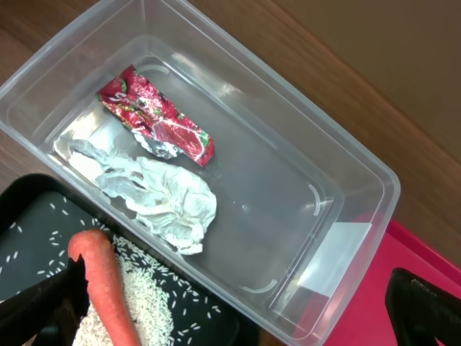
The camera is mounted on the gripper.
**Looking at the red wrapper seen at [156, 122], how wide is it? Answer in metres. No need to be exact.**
0.05

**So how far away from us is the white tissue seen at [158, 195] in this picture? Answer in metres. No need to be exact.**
0.31

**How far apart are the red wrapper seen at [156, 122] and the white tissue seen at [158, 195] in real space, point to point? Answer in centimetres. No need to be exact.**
9

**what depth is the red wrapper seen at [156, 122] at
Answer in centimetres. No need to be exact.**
34

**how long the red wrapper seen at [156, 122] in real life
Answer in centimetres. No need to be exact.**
14

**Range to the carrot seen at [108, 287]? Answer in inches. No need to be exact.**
11

